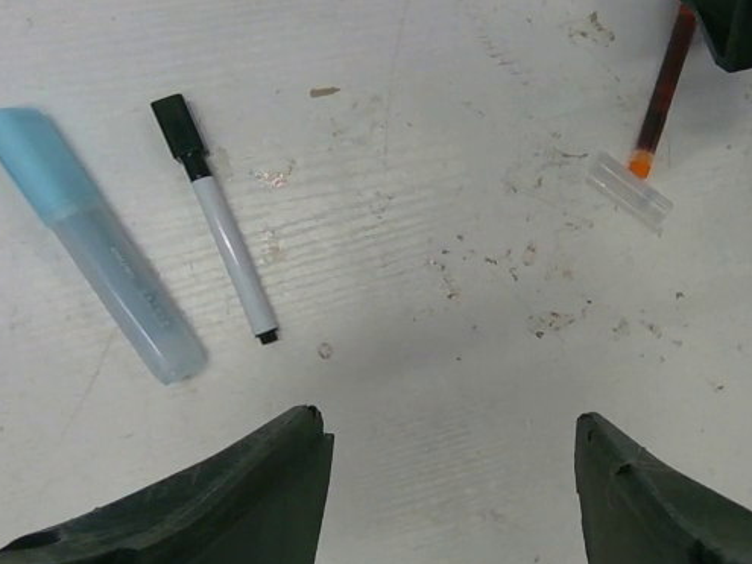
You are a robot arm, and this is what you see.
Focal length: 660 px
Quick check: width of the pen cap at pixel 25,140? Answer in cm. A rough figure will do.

Approx. 2 cm

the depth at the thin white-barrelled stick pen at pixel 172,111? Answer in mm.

Approx. 258 mm

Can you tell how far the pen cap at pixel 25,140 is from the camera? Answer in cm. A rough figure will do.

Approx. 24 cm

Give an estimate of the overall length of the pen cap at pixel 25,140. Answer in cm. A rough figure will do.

Approx. 4 cm

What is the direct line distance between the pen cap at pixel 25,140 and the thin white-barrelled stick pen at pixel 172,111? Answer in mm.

Approx. 53 mm

